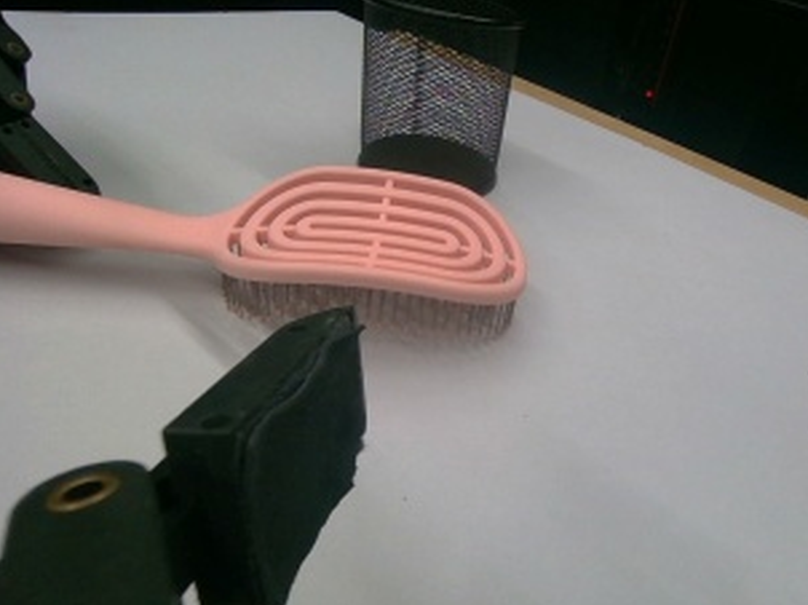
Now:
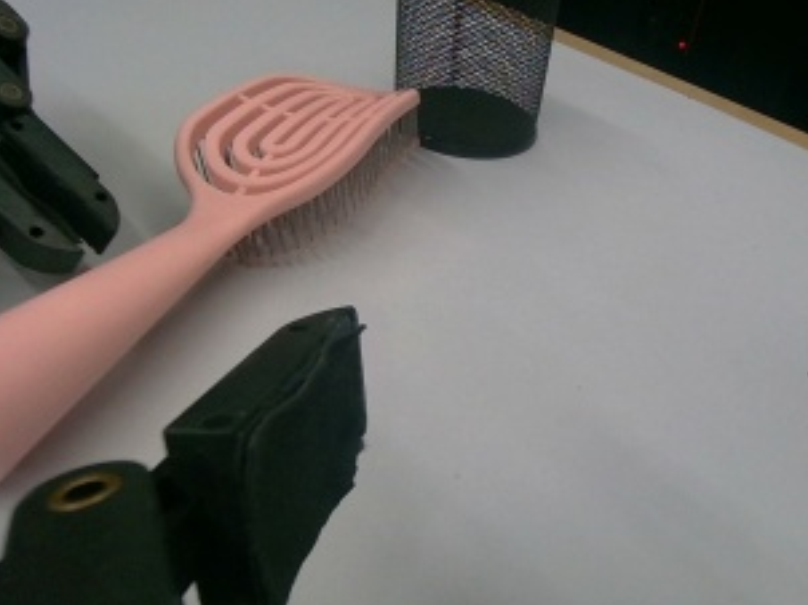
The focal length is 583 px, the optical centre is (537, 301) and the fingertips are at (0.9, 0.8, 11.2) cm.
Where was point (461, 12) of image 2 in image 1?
[423, 64]
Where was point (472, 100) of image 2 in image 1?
[433, 147]
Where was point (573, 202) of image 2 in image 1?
[530, 242]
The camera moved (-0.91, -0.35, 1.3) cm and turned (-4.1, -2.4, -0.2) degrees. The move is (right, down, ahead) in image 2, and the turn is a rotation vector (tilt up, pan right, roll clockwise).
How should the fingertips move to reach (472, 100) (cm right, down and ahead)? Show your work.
Same point in image 1: (433, 147)
Lens distortion: small
With the camera's turn undone = (433, 147) rotated by (4.1, 2.4, 0.2) degrees = (457, 102)
Shift in x = 457 - 472 = -15 px
Pixels from centre = 457 - 537 = -80 px
Depth = (focal length · move right - pixels from centre · move ahead) / shift = (583 · (-0.91) - (-80) · 1.3) / (-15) = (-530.53 - (-104)) / (-15) = -426.53 / (-15) = 28.4 cm
Right of the camera = (x - centre x) · depth / focal length = (472 - 537) · 28.4 / 583 = -3.2 cm
Down from the camera = (y - centre y) · depth / focal length = (100 - 301) · 28.4 / 583 = -9.8 cm
Offset = (right, down, depth) - fingertips = (-3.2, -9.8, 28.4) - (0.9, 0.8, 11.2) = (-4.1, -10.6, 17.2) cm
If I closed now, would that point be between the fingertips? no
